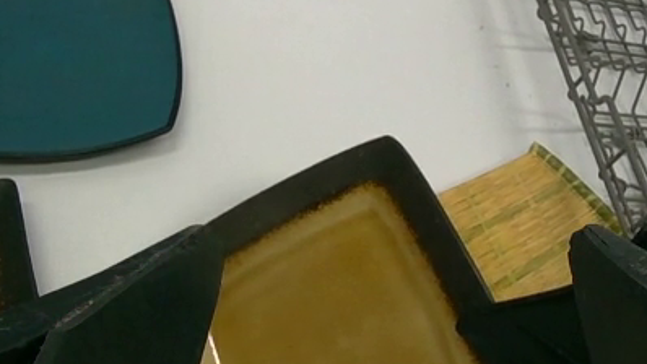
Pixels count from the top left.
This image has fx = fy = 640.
### You're trying to reach the plate at pixel (x=38, y=56). Move left or right?
Left

### Along the gripper's pointing direction, would the plate at pixel (x=38, y=56) lie beyond a 40 centimetres advance? True or false?
False

